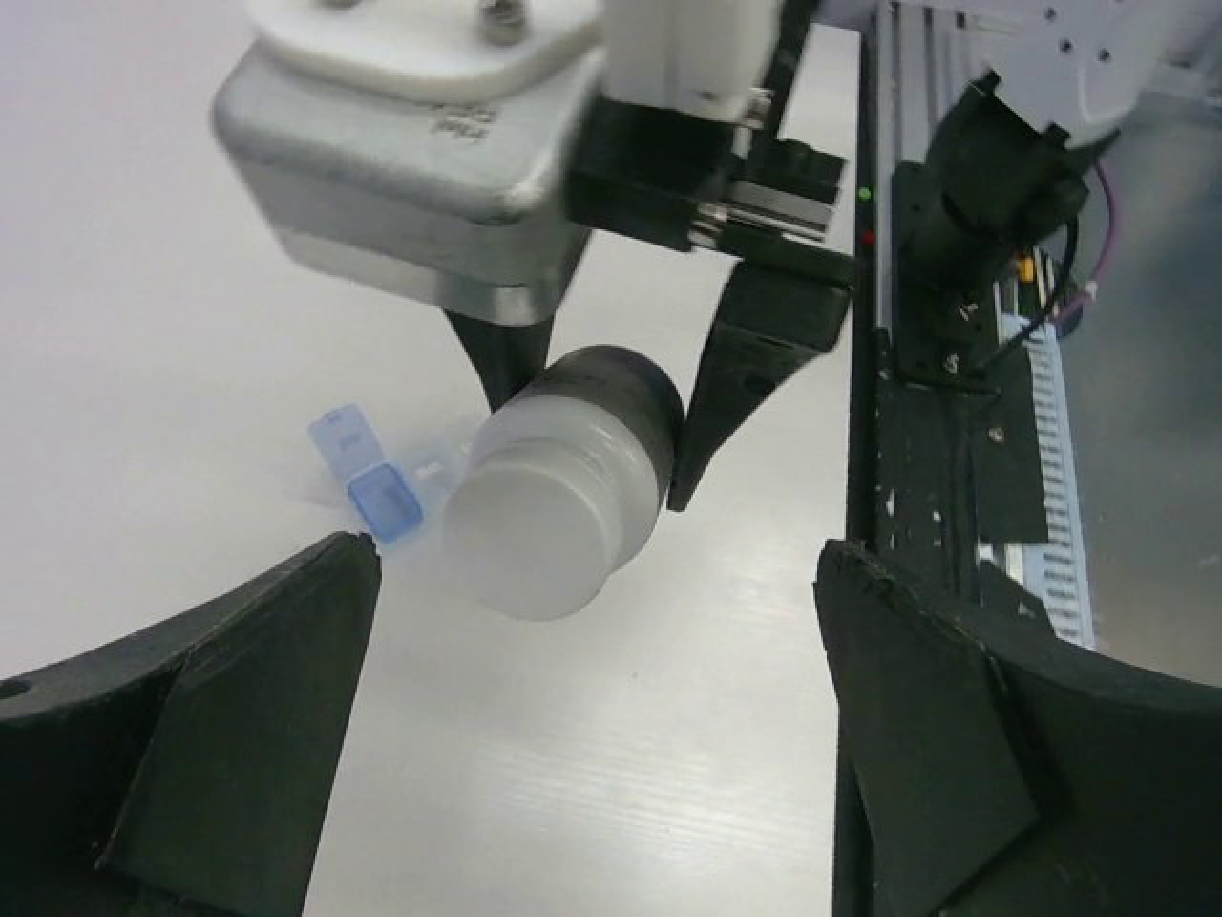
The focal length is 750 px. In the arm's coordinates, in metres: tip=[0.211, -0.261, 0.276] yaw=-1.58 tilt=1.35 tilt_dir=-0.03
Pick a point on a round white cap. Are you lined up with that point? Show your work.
Round white cap: at (531, 516)
Spot straight below the gripper: (592, 574)
Error right in the image ≈ -0.013 m
Error up in the image ≈ 0.011 m
Image right, in the arm's axes = (cos(yaw), sin(yaw)) = (cos(-1.58), sin(-1.58)) = (-0.009, -1.000)
Image up, in the arm's axes = (-sin(yaw), cos(yaw)) = (1.000, -0.009)
Move = error right · image right + error up · image up = -0.013 · (-0.009, -1.000) + 0.011 · (1.000, -0.009) = (0.011, 0.013) m
New position = tip + move = (0.211, -0.261) + (0.011, 0.013) = (0.222, -0.248) m
Distance to move = √(0.011² + 0.013²) = 0.017 m
Lined up (within 0.02 m)? 0.017 < 0.02, so yes
